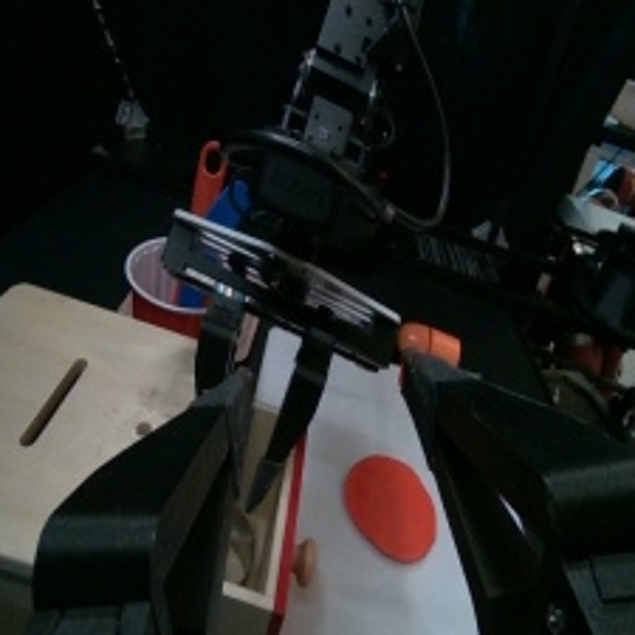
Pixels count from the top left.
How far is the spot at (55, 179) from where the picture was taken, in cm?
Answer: Approx. 62.1 centimetres
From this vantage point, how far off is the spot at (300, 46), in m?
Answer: Approx. 0.758 metres
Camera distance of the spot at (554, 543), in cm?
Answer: Approx. 7.3 centimetres
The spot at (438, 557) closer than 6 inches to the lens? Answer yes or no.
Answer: No
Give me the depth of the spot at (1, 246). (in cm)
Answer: Approx. 51.0 centimetres
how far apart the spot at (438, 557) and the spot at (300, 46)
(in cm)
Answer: Approx. 65.3 centimetres
